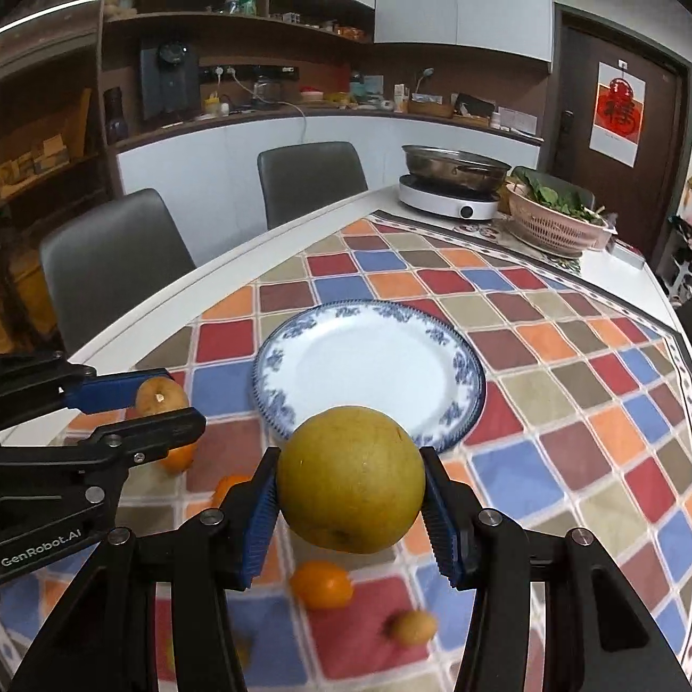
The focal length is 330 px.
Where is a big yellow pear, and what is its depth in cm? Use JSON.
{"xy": [350, 479], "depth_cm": 8.6}
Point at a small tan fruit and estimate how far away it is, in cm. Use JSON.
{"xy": [411, 627], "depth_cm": 14.2}
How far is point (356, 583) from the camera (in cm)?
18.0
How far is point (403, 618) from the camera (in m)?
0.149
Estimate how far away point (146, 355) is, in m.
0.327
